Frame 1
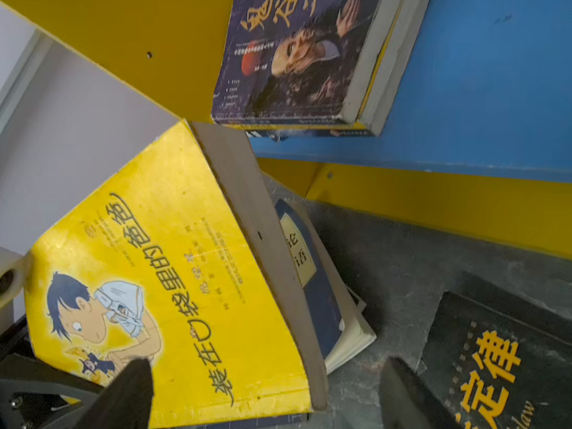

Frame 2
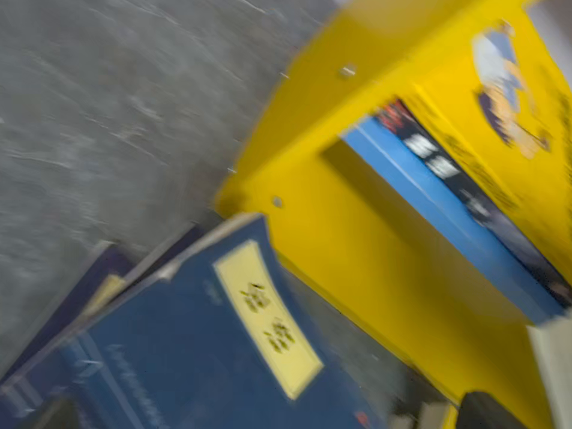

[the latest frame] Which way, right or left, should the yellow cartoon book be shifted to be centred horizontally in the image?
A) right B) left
B)
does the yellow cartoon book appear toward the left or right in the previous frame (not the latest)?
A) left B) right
A)
